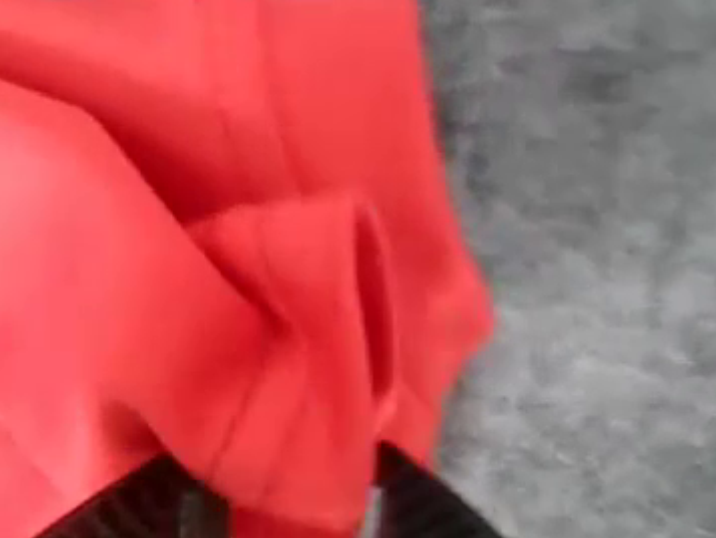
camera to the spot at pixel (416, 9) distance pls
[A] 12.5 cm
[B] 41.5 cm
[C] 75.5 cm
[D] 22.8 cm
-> [A]
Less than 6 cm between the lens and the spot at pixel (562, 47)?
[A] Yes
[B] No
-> [B]
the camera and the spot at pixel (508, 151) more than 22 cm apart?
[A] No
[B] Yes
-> [A]
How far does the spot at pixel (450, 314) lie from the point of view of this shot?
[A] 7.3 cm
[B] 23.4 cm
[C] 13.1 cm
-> [C]
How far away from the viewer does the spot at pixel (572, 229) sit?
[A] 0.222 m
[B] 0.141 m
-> [B]
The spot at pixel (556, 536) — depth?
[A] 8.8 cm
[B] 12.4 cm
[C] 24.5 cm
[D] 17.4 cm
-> [D]
